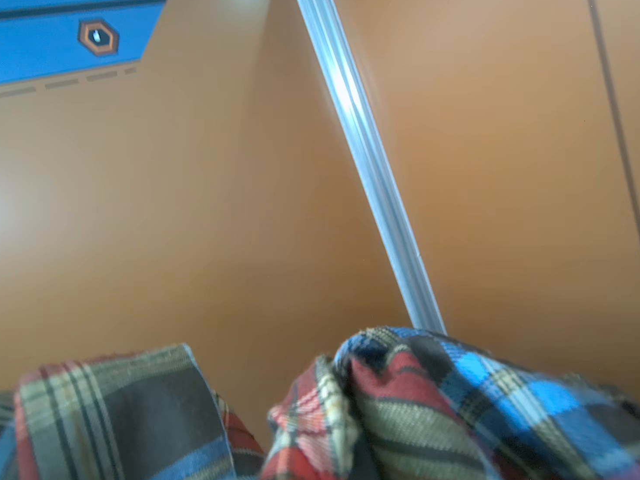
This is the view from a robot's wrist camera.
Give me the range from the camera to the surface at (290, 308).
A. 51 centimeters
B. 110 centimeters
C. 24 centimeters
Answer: A
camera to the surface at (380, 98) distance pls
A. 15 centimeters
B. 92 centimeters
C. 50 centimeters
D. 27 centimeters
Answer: C
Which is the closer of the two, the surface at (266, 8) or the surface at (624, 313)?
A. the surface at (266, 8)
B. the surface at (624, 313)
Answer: B
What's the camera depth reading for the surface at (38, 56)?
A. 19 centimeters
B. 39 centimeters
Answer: B
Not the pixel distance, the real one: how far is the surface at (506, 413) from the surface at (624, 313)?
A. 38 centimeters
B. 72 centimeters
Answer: A
